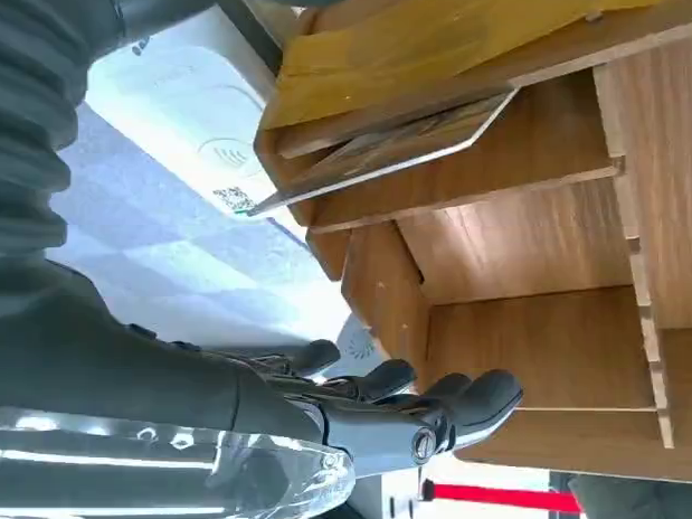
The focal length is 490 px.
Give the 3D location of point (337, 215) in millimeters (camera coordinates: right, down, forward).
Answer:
(-3, -15, 165)

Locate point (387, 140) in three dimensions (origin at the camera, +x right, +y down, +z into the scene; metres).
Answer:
(0.010, -0.029, 0.118)

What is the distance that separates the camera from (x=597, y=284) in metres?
0.199

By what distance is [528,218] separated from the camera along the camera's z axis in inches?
7.42

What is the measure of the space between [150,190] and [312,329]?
1.387m

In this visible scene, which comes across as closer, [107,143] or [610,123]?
[610,123]

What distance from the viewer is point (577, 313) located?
0.658ft

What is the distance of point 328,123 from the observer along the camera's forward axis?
0.145 meters

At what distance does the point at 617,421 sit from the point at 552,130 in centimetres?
13.3

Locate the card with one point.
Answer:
(391, 149)

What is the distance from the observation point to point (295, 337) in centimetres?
318.3

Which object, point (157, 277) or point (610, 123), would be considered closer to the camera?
point (610, 123)

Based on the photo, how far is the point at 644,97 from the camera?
14.0cm

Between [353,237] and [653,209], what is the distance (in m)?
0.110

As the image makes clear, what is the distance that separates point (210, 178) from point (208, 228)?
1.913 metres

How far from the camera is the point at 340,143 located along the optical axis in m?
0.150

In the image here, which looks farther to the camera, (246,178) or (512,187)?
(246,178)

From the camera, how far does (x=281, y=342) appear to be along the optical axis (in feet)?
11.122
